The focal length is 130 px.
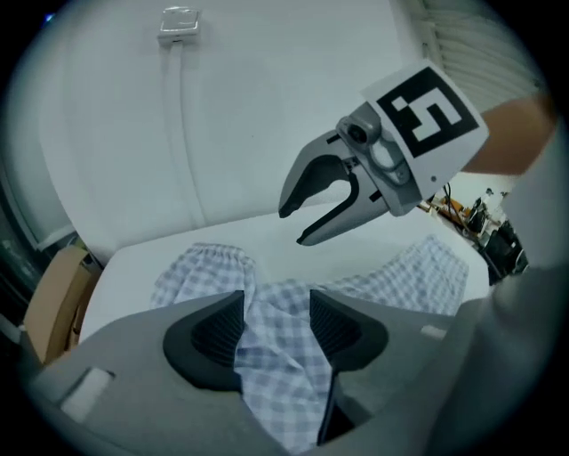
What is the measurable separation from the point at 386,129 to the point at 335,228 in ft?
0.30

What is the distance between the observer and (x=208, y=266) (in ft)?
0.62

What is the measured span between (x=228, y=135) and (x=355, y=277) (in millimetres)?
419

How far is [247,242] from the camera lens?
0.29 metres

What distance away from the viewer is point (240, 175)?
35.2 centimetres

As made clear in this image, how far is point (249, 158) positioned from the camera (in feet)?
1.11

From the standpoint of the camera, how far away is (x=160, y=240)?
272 millimetres

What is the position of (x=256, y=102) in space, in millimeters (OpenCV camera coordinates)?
(-66, -310, 262)

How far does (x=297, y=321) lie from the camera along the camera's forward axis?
0.16 metres

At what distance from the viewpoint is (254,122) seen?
29.0 cm

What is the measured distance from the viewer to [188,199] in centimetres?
31.0

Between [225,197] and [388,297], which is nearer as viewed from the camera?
[388,297]

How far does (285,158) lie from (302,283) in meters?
0.35

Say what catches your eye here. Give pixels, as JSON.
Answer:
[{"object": "pants", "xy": [285, 356]}]

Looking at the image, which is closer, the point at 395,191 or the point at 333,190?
the point at 395,191

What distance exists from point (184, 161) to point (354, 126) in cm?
35.0

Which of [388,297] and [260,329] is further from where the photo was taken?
[388,297]

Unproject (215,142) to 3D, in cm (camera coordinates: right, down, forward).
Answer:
(-16.4, -20.6, 27.5)
